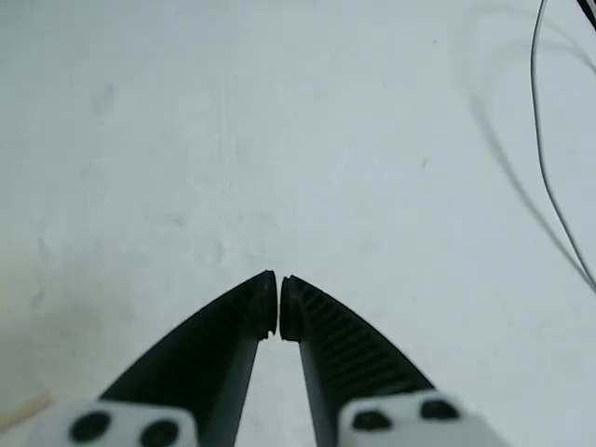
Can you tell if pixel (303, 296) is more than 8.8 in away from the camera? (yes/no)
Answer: no
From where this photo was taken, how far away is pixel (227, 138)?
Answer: approx. 12 in
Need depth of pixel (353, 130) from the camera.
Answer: approx. 13 in
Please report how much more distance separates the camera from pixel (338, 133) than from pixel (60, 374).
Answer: approx. 3 in
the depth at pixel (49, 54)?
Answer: approx. 12 in
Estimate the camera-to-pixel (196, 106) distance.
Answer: approx. 12 in
